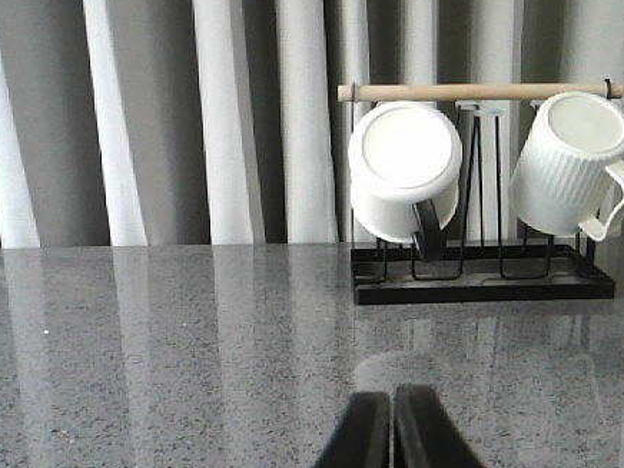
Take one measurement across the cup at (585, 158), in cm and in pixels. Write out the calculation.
Actual size ≈ 11.3 cm
Endpoints: (556, 234), (608, 102)
Size in the image = sqrt((608 - 556)^2 + (234 - 102)^2) = 142 px
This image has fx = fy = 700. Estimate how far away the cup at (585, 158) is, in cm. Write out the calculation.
Distance from the camera = focal length * actual size / size in the image = 700 * 11.3 / 142 = 55.7 cm
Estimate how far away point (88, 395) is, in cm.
43.5
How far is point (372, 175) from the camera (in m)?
0.519
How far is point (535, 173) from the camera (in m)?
0.566
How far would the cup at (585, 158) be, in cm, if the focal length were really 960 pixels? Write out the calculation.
Distance from the camera = focal length * actual size / size in the image = 960 * 11.3 / 142 = 76.4 cm
